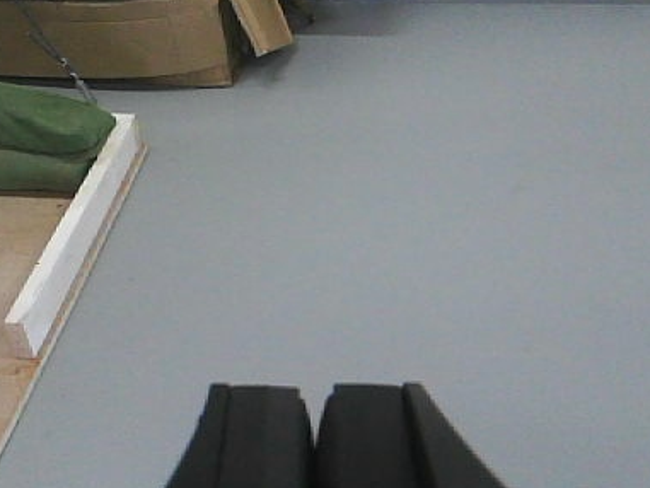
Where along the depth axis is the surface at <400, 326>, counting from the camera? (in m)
1.43

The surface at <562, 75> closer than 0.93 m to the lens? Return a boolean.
False

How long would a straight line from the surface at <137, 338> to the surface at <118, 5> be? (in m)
0.90

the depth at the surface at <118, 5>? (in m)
1.95

